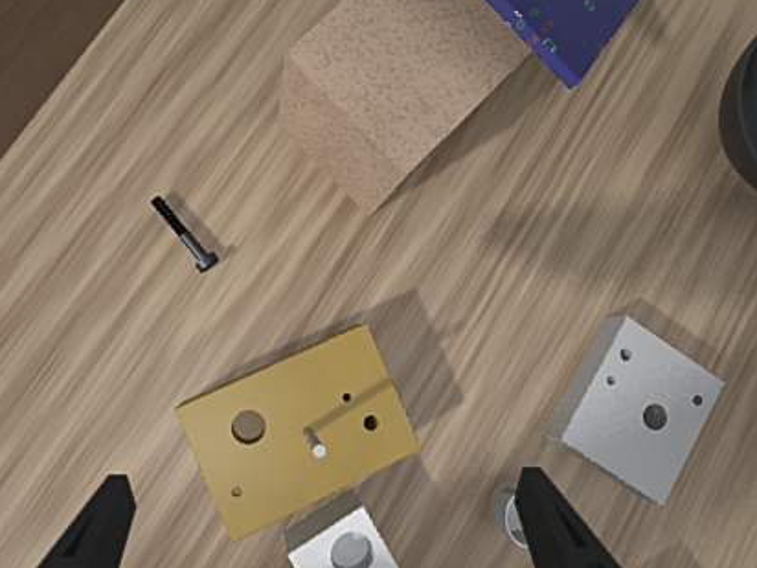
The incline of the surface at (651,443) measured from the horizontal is 0 deg.
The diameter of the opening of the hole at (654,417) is 1.4 cm.
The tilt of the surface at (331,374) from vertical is 90 deg.
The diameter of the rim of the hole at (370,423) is 0.7 cm.
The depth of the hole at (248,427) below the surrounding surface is 1.5 cm.
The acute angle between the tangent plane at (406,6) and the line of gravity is 90 deg.
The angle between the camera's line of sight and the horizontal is 75 deg.
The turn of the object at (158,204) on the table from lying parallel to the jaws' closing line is 51 deg.
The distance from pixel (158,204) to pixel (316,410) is 12.5 cm.
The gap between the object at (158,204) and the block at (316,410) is 5.4 cm.
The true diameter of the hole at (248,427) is 1.5 cm.
